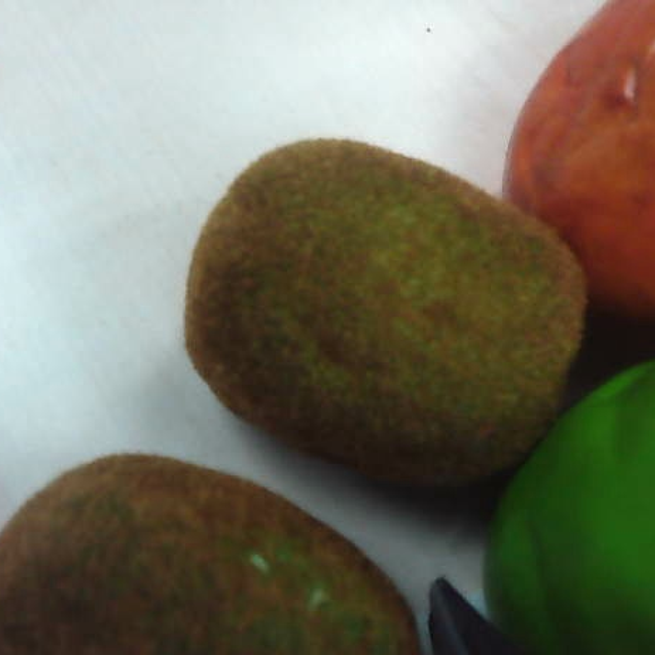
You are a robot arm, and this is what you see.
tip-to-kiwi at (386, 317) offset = right: 3.1 cm, up: 3.3 cm, forward: 2.4 cm
